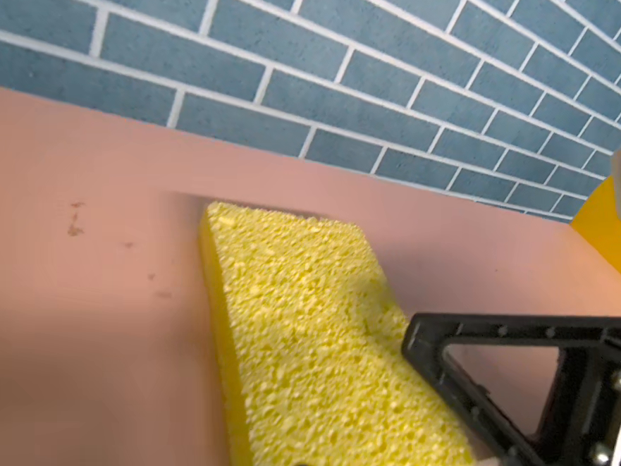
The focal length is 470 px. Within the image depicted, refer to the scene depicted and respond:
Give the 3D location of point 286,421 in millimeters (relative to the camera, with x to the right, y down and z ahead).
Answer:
(-5, 49, 139)

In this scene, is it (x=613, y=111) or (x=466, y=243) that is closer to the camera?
(x=466, y=243)

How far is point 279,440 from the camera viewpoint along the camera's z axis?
0.441ft

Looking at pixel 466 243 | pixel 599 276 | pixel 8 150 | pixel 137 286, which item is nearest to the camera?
pixel 137 286

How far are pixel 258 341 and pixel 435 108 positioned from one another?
0.416m

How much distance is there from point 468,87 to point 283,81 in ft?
0.706

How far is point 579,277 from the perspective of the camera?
36.4 centimetres

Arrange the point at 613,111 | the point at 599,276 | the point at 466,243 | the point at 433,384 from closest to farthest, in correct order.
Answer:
the point at 433,384 < the point at 466,243 < the point at 599,276 < the point at 613,111

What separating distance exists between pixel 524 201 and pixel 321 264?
58.5 cm

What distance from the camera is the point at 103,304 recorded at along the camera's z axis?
172 mm

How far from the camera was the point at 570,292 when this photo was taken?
332 millimetres

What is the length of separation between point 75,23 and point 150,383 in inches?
11.49

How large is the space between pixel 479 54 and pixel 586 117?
0.822 ft

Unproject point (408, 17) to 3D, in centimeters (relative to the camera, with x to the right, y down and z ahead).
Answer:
(9.3, -18.9, 42.9)

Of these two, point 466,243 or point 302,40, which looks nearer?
point 466,243

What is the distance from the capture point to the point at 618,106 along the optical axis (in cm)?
62.3

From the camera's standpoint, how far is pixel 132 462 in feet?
0.447

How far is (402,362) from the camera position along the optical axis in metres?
0.171

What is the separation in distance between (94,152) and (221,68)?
20.0 cm

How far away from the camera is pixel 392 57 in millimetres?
450

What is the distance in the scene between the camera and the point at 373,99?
18.71 inches

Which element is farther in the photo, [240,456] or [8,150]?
[8,150]

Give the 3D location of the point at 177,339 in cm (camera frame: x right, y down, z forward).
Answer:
(-4.2, 3.3, 17.2)
